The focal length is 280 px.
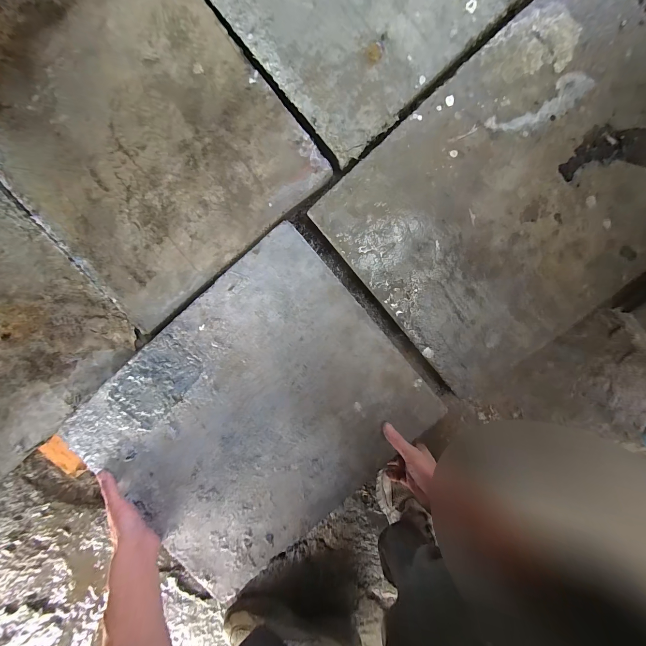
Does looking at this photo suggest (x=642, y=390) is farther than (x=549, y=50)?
Yes

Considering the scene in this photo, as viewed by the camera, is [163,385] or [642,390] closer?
[163,385]

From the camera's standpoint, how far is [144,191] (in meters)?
0.406

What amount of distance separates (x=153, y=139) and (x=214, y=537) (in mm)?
612

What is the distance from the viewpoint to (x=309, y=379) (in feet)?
1.406

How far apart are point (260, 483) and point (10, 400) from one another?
0.421 metres

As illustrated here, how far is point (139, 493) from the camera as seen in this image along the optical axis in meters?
0.434

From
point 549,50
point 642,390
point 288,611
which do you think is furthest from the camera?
point 288,611

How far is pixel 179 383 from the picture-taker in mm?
420

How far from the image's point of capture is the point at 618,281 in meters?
0.408

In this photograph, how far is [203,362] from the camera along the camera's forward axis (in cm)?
42.1

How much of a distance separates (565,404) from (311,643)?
63.5 centimetres

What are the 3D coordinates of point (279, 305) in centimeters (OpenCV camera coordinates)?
(-6.7, -2.6, 42.1)

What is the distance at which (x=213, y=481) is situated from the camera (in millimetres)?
433

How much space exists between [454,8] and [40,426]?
34.24 inches

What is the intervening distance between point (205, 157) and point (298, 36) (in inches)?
8.16

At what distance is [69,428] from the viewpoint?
424 mm

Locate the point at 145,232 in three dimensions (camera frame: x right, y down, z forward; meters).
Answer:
(-0.268, -0.137, 0.415)

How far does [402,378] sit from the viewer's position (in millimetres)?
431

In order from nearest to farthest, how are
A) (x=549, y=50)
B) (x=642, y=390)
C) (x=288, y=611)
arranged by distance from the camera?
1. (x=549, y=50)
2. (x=642, y=390)
3. (x=288, y=611)

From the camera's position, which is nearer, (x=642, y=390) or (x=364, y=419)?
(x=364, y=419)

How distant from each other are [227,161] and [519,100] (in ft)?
1.365

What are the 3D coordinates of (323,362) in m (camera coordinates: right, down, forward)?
(0.001, 0.061, 0.426)
